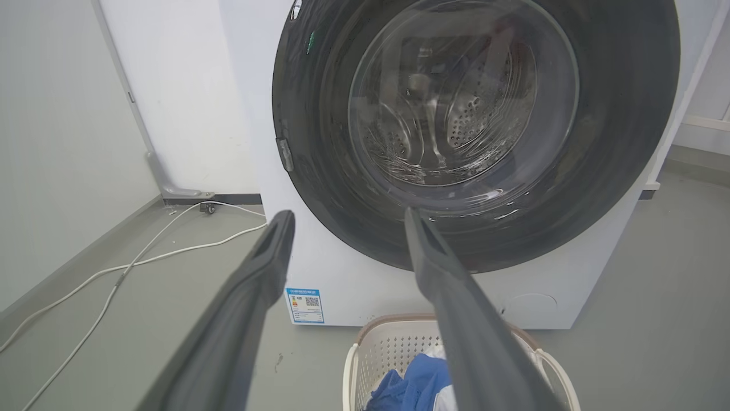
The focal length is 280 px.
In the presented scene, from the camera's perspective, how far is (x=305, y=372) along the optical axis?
1.845 feet

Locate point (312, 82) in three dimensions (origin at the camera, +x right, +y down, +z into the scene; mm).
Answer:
(-62, -145, 346)

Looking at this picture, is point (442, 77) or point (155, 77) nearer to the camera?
point (442, 77)

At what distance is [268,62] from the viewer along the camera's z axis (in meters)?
0.360

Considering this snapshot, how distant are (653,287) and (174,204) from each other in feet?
5.391

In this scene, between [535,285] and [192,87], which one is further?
[192,87]

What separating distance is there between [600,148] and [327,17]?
38.1 cm

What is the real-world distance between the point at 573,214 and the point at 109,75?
4.324ft

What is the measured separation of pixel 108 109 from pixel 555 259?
4.328 ft

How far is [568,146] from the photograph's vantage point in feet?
1.213

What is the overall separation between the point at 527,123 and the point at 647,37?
0.512ft

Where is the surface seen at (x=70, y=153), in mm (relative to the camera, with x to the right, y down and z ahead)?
(-853, -133, 781)

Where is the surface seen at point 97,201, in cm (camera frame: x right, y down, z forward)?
(-85.0, 0.7, 87.2)

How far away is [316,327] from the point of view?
651 mm

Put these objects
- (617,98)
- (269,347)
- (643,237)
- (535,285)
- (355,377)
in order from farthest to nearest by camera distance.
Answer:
1. (643,237)
2. (269,347)
3. (535,285)
4. (355,377)
5. (617,98)

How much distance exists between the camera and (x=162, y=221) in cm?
109.4

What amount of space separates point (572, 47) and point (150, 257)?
118.4 centimetres

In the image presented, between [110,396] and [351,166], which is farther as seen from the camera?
[110,396]

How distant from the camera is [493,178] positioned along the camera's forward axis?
45.3 cm

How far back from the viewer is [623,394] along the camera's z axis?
0.488m

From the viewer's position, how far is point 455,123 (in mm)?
420

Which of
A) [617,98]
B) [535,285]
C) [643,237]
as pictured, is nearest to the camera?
[617,98]

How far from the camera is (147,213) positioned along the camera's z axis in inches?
42.35
